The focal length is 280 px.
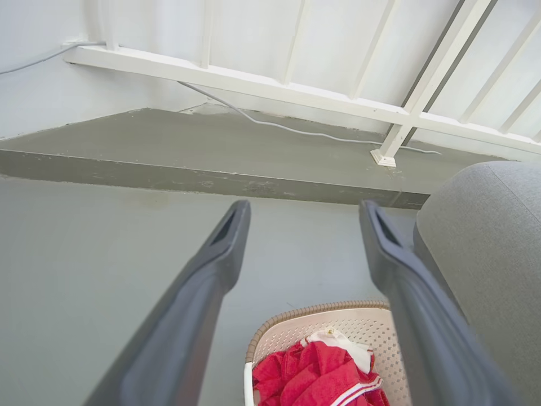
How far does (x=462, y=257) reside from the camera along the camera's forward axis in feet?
1.650

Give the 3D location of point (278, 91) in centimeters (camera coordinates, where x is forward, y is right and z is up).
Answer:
(65.9, 2.0, 27.3)

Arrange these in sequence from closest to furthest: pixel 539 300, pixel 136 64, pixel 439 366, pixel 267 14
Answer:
pixel 439 366, pixel 539 300, pixel 136 64, pixel 267 14

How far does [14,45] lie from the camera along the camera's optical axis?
0.485 metres

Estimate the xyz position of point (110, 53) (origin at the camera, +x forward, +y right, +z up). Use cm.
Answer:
(57.1, -33.0, 30.9)

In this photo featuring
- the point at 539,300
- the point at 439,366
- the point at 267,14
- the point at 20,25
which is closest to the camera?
the point at 439,366

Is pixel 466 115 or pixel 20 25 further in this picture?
pixel 466 115

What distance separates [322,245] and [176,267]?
331mm

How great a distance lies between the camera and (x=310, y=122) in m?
0.946

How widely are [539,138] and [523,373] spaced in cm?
91.5

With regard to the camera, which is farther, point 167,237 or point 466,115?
point 466,115

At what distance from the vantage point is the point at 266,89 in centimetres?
65.5

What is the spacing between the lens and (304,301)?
0.562 metres

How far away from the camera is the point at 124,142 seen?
0.663 meters

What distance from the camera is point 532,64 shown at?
738 mm

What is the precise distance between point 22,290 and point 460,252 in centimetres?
78.7

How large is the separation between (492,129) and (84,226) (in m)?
1.192

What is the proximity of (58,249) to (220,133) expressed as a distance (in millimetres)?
451

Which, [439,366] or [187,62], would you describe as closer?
[439,366]

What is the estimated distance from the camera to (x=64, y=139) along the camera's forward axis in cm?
62.4

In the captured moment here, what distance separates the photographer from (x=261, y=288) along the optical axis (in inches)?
22.17

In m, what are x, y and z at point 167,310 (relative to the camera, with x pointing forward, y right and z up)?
(0.068, -0.025, -0.026)

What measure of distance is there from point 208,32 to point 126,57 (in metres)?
0.180
